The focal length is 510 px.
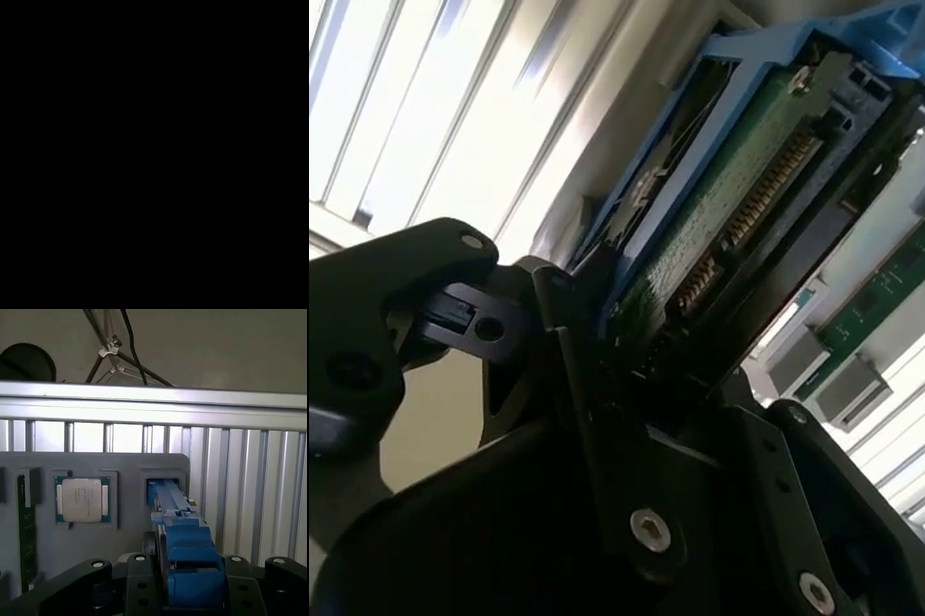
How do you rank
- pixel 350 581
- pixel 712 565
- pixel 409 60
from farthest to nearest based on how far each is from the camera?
pixel 409 60, pixel 712 565, pixel 350 581

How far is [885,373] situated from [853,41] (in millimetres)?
247

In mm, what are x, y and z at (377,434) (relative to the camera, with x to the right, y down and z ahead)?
(-33, 17, 68)

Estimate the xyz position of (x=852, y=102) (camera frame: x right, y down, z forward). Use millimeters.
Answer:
(43, -38, 93)

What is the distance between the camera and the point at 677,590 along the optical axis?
0.218 feet

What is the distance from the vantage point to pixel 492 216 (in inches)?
10.05

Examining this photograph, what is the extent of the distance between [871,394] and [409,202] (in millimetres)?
260

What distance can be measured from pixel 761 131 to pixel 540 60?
14.6cm

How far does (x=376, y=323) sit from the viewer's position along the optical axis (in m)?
0.08

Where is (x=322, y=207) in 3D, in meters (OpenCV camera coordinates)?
(-0.150, -0.051, 0.256)

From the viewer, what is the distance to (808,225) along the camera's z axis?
0.323 feet

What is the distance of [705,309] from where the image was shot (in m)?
0.11

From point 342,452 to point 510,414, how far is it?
0.120 feet

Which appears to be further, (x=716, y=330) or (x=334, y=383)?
(x=716, y=330)

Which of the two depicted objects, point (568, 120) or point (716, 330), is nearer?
point (716, 330)

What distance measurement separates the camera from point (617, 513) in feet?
0.22

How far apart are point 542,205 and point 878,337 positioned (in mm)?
192

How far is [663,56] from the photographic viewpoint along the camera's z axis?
0.21 m

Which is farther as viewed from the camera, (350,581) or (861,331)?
(861,331)

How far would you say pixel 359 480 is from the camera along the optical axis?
0.213 ft

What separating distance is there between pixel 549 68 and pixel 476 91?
0.04 metres

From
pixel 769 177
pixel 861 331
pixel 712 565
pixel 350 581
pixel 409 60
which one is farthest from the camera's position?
pixel 861 331

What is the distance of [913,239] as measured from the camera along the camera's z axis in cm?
24.1
